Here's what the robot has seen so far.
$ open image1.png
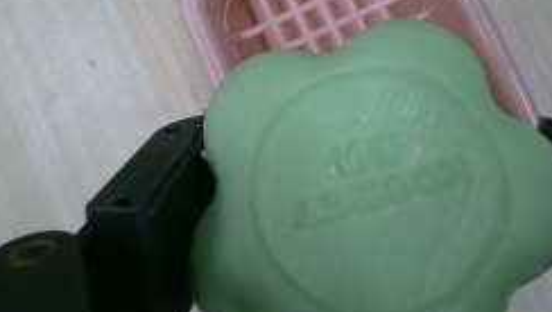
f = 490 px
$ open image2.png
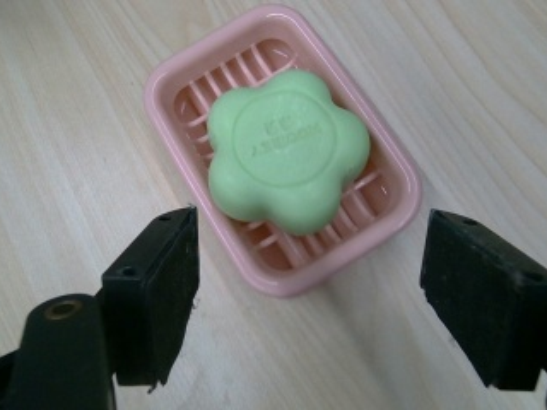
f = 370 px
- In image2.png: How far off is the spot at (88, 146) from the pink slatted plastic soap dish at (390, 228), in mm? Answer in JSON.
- {"value_mm": 163}
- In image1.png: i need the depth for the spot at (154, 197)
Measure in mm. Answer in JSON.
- {"value_mm": 71}
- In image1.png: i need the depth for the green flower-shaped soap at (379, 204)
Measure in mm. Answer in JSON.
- {"value_mm": 68}
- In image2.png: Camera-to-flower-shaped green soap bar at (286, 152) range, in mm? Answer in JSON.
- {"value_mm": 133}
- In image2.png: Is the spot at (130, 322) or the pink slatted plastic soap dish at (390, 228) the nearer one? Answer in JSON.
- {"value": "spot at (130, 322)"}
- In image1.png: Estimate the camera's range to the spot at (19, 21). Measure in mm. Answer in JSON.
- {"value_mm": 184}
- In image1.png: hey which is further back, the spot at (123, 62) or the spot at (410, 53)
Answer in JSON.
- {"value": "spot at (123, 62)"}
